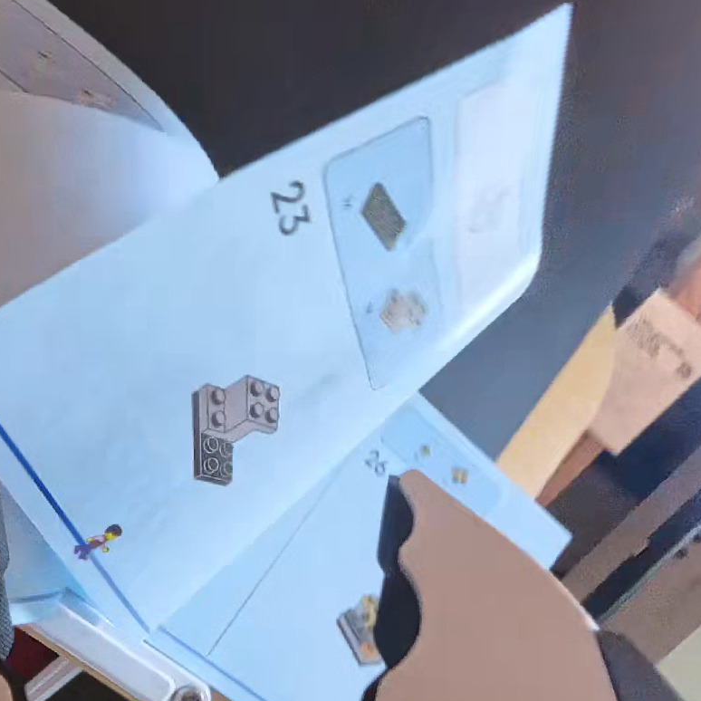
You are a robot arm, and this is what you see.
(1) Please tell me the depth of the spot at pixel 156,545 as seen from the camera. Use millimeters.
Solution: 157 millimeters
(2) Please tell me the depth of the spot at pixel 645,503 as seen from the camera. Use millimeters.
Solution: 3856 millimeters
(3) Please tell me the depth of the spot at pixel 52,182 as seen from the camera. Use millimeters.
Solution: 180 millimeters
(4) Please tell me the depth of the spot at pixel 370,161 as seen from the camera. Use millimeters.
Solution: 186 millimeters
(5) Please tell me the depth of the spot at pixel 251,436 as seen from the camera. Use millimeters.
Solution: 173 millimeters
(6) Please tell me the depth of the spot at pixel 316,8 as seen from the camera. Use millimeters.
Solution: 272 millimeters
